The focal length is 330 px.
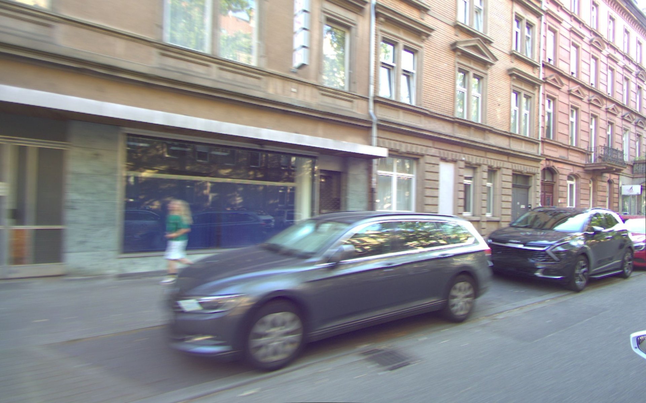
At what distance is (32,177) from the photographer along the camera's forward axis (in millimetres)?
6460

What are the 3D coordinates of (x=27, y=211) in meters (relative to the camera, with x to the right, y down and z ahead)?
(-5.75, 0.14, 6.39)

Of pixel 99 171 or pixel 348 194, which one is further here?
pixel 348 194

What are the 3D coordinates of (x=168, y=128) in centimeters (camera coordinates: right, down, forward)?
(-342, -159, 722)

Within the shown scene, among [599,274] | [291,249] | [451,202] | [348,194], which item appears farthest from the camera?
[451,202]

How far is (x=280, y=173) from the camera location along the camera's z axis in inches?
603

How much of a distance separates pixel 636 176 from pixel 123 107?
31.4m

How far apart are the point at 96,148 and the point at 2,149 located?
1.49 meters

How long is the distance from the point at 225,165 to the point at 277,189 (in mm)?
4031

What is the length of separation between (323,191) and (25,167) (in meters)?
8.09

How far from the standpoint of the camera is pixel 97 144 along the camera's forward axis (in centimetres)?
671

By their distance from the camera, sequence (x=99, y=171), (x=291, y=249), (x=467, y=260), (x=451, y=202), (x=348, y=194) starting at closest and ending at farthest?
(x=291, y=249), (x=467, y=260), (x=99, y=171), (x=348, y=194), (x=451, y=202)

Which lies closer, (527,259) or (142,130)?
(527,259)

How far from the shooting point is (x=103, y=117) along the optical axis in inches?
257

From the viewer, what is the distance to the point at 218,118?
26.6ft

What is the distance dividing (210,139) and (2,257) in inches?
175

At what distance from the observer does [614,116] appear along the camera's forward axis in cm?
2275

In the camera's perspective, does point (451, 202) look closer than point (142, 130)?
No

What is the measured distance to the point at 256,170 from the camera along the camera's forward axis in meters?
15.3

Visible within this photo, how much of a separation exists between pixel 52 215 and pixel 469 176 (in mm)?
13887

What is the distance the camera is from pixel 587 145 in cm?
2103

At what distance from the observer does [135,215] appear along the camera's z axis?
7638mm

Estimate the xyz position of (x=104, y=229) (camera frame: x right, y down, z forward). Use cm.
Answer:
(-452, 51, 677)
